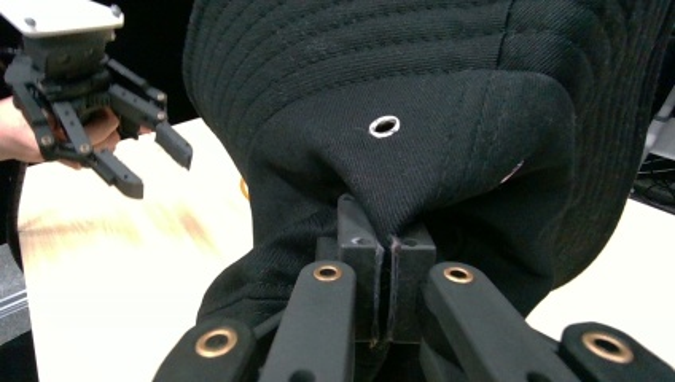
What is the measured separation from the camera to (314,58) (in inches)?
3.77

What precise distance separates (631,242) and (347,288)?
438 mm

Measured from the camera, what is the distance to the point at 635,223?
39.3cm

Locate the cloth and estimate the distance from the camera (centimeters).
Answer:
(414,78), 8.6 centimeters

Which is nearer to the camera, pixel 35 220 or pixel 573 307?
pixel 573 307

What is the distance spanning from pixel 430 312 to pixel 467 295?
12mm

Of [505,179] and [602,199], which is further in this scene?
[602,199]

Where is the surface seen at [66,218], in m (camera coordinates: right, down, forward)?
(-0.335, 0.035, 0.425)

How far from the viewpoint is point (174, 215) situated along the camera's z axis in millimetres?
426

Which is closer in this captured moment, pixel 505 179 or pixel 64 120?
pixel 505 179

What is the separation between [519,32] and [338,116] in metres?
0.050

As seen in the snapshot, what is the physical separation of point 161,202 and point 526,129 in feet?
1.505

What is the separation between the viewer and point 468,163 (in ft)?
0.248

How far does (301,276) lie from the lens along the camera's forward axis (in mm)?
69

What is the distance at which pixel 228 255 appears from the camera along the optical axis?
14.51 inches

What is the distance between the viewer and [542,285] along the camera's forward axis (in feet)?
0.349

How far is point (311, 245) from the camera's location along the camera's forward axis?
9.6 cm

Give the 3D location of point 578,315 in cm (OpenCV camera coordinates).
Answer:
(21.0, 10.9, 29.8)
